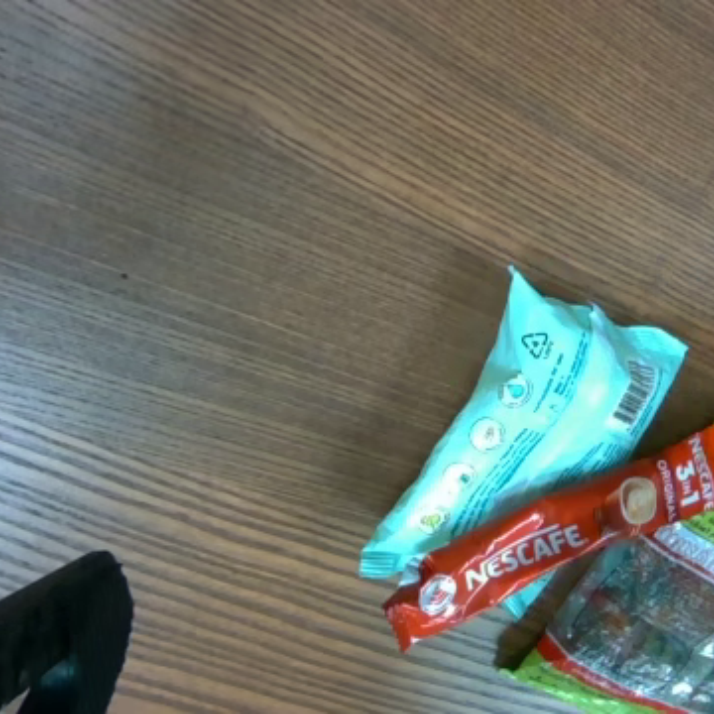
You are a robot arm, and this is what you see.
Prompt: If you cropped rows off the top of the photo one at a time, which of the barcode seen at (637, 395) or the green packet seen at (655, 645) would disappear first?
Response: The barcode.

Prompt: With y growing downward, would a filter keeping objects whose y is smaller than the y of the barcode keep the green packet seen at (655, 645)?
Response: No.

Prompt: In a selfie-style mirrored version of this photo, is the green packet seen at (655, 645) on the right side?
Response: No.

